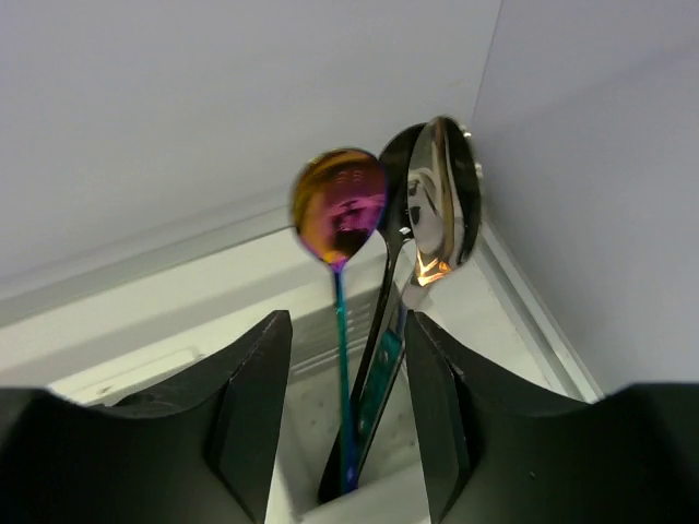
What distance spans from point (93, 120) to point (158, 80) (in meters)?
0.05

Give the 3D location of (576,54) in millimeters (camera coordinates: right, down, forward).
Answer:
(137, -123, 254)

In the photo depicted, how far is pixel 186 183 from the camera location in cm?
34.0

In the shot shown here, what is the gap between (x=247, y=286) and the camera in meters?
0.35

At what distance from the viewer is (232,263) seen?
1.191 ft

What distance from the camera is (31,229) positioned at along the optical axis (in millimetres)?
321

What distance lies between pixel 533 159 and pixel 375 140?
13.1 centimetres

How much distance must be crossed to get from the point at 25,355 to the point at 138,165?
0.580 feet

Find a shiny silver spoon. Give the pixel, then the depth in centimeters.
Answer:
(442, 197), 16.0 centimeters

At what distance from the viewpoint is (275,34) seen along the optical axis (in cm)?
26.5

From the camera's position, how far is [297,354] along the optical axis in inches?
9.25

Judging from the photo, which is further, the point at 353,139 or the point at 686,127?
the point at 353,139

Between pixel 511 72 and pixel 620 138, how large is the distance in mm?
107

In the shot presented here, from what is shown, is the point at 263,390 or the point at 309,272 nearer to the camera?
the point at 263,390

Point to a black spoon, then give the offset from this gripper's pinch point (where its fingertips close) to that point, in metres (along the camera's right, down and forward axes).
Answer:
(398, 153), offset (0.020, -0.062, 0.018)

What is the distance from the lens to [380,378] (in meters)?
0.21

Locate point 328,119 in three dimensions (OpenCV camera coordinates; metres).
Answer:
(-0.014, -0.110, 0.337)

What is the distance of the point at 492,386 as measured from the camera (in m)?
0.08
